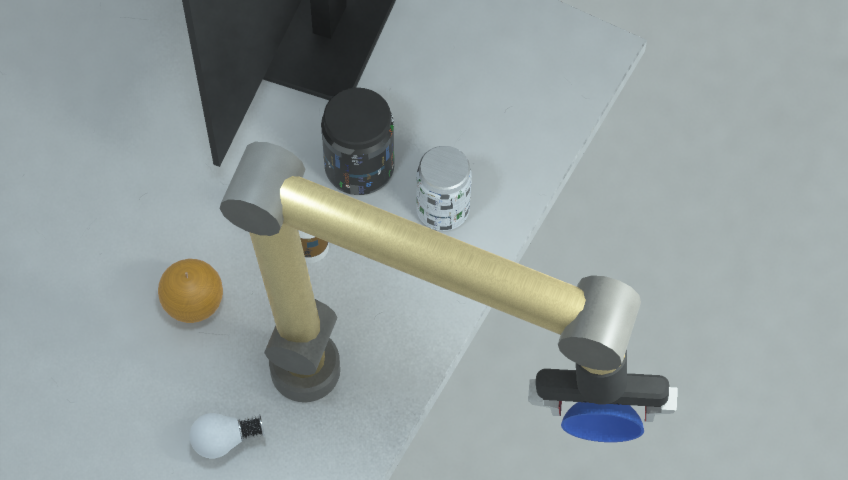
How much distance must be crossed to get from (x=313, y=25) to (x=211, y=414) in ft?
1.79

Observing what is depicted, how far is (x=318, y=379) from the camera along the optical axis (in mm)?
1954

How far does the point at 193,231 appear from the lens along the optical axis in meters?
2.08

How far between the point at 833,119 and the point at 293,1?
1.41m

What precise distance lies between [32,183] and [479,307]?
0.57 meters

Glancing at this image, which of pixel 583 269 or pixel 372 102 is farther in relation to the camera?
pixel 583 269

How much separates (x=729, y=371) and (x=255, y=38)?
1264 mm

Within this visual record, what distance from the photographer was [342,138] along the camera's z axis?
2005mm

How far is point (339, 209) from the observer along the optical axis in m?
1.61

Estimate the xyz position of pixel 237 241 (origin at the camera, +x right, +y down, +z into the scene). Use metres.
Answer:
(-0.224, 0.002, 2.076)

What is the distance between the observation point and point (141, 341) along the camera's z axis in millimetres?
2012

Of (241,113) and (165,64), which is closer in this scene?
(241,113)

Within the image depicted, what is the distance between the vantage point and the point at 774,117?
316.0cm

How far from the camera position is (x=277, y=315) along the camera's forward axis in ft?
6.00

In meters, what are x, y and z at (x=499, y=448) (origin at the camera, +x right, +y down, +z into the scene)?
(0.124, 0.343, 2.851)

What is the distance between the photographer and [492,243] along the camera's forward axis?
207.8 centimetres

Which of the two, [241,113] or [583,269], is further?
[583,269]
